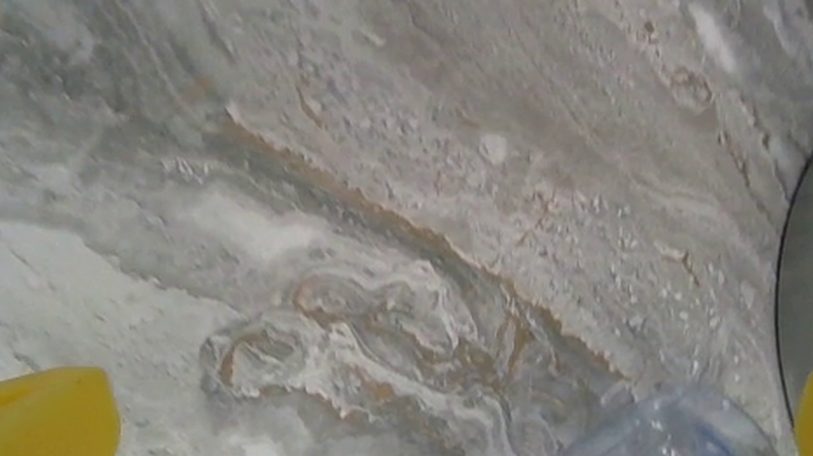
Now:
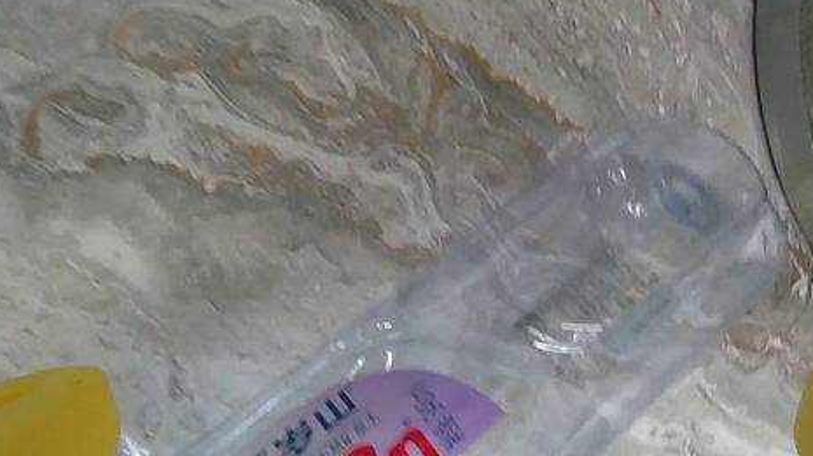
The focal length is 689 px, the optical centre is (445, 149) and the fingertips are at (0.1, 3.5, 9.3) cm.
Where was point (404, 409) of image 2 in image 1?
out of view
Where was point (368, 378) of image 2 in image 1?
out of view
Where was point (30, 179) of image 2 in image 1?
[221, 400]
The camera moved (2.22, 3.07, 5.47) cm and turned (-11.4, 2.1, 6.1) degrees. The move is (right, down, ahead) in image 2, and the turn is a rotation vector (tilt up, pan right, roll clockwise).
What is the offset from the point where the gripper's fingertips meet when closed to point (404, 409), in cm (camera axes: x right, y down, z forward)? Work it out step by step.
Same point in image 1: out of view, so can't triangulate
Depth by eye ≈ 12.5 cm
Right of the camera = (x − centre x) × depth ÷ focal length = (404 − 445) × 12.5 ÷ 689 = -0.7 cm
Down from the camera = (y − centre y) × depth ÷ focal length = (409 − 149) × 12.5 ÷ 689 = 4.7 cm
Offset = (right, down, depth) − fingertips = (-0.7, 4.7, 12.5) − (0.1, 3.5, 9.3) = (-0.8, 1.2, 3.2) cm
Between the fingers? no
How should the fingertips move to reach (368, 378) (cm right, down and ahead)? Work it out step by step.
Same point in image 1: out of view, so can't triangulate
Depth by eye ≈ 12.9 cm
Right of the camera = (x − centre x) × depth ÷ focal length = (368 − 445) × 12.9 ÷ 689 = -1.4 cm
Down from the camera = (y − centre y) × depth ÷ focal length = (378 − 149) × 12.9 ÷ 689 = 4.3 cm
Offset = (right, down, depth) − fingertips = (-1.4, 4.3, 12.9) − (0.1, 3.5, 9.3) = (-1.5, 0.8, 3.6) cm
Between the fingers? no
